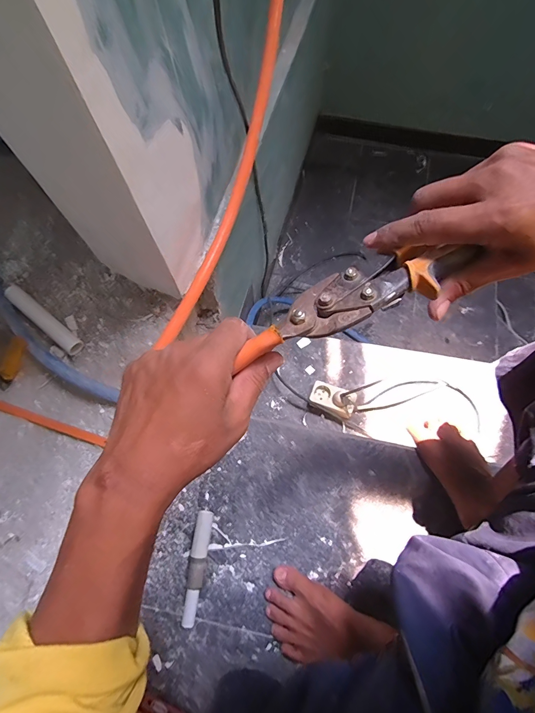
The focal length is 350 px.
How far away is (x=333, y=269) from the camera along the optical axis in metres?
1.221

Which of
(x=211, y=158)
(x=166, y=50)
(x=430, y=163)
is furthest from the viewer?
(x=430, y=163)

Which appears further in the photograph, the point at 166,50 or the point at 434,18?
the point at 434,18

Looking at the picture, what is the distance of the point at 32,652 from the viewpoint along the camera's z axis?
17.3 centimetres

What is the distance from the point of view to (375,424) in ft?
2.784

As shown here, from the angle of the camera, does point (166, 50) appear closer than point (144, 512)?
No

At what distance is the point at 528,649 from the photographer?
0.232 metres

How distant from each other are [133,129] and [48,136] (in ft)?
0.241

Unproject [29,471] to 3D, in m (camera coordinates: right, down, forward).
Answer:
(-0.331, 0.160, 0.482)

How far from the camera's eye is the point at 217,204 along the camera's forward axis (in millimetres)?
594

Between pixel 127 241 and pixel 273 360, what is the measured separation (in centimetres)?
29.0

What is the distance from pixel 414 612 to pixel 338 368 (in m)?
0.601

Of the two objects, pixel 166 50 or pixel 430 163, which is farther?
pixel 430 163

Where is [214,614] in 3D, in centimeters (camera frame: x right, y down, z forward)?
(-8.4, 40.5, 54.4)

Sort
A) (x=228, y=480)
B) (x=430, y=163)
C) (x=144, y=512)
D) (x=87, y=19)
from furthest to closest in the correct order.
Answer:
(x=430, y=163) → (x=228, y=480) → (x=87, y=19) → (x=144, y=512)

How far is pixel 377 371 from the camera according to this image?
89.0cm

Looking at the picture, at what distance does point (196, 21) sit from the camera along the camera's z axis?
1.273 feet

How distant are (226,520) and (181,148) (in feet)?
1.839

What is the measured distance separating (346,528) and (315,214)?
3.496 ft

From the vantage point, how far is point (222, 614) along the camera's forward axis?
54.4 cm

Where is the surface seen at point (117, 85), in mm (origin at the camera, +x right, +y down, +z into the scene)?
(-128, -231, 294)

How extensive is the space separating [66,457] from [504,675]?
0.519 m

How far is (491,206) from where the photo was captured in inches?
8.64
